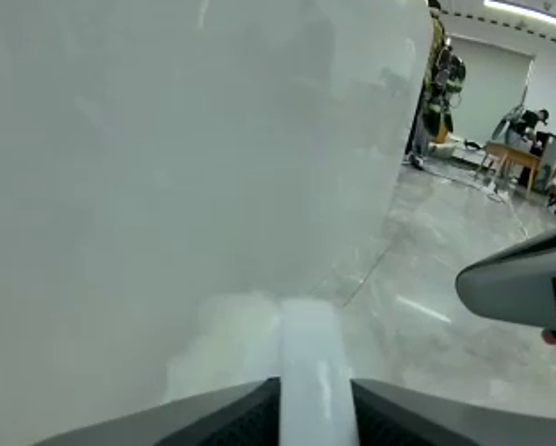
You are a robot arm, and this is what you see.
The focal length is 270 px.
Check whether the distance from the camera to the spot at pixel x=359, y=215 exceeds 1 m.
No.
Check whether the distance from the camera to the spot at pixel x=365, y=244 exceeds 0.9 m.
No.
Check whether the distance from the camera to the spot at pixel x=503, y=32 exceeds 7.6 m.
No.
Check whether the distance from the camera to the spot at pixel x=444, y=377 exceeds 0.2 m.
Yes.
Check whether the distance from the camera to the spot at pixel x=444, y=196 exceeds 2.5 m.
No.
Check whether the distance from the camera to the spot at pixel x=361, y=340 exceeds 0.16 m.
Yes.
